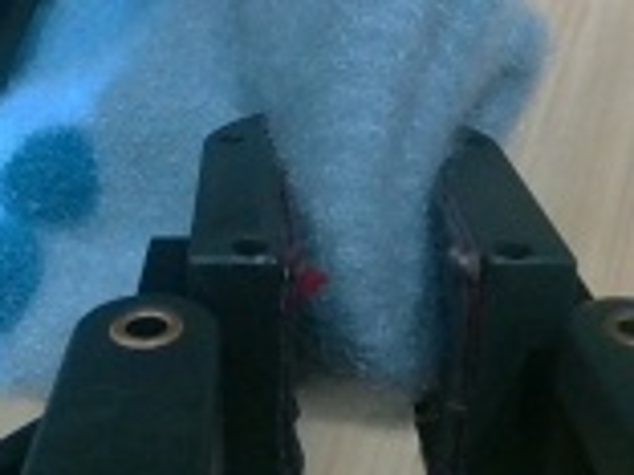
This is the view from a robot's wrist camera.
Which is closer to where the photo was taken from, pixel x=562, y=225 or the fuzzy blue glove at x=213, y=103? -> the fuzzy blue glove at x=213, y=103
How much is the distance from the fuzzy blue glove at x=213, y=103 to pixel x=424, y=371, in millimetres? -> 38 millimeters
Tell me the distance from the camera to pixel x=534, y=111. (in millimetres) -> 253 millimeters
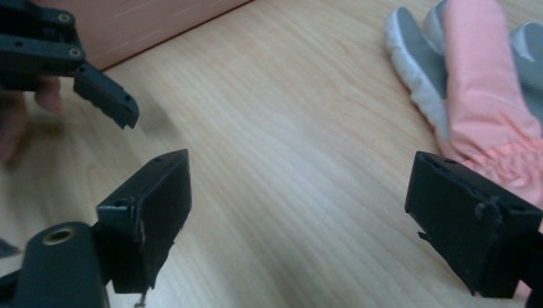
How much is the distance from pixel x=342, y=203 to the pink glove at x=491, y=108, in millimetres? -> 94 millimeters
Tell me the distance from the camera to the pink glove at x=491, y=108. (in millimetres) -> 147 millimeters
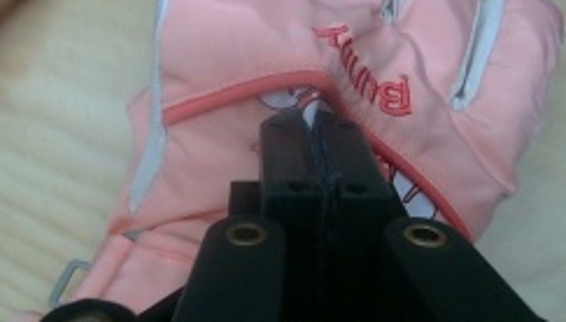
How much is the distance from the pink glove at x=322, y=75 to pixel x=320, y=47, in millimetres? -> 8 millimeters
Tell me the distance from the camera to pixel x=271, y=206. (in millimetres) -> 79 millimeters
